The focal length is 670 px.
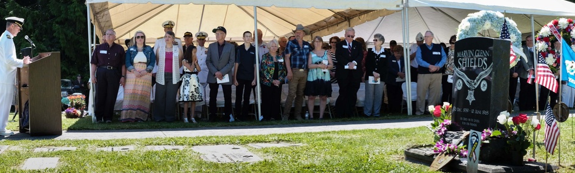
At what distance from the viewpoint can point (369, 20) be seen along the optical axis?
1519cm

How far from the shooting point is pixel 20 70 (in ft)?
32.4

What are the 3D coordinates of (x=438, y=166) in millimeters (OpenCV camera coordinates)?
(1417, 750, 6290)

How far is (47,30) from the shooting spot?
31960 millimetres

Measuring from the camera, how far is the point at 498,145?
626 centimetres

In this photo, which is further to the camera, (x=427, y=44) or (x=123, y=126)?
(x=427, y=44)

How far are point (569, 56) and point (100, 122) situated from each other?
25.8 ft

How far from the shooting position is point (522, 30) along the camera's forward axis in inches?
729

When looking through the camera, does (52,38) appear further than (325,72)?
Yes

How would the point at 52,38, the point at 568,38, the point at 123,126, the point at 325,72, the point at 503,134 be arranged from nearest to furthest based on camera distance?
1. the point at 503,134
2. the point at 568,38
3. the point at 123,126
4. the point at 325,72
5. the point at 52,38

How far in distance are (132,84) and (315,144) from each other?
208 inches

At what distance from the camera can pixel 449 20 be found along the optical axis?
18986 mm

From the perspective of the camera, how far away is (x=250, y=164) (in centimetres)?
653

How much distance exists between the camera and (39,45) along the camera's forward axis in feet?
99.9

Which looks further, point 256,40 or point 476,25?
point 256,40

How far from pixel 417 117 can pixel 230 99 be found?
12.0ft

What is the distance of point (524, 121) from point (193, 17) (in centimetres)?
1327

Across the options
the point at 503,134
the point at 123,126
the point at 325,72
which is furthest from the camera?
the point at 325,72

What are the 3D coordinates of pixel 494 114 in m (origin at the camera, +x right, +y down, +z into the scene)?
(1.90, 0.26, 6.16)

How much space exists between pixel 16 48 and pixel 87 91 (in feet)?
17.5

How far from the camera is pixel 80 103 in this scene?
1608cm

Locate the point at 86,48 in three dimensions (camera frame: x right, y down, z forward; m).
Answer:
(-9.45, -1.79, 31.42)

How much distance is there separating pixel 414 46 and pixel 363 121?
350 cm
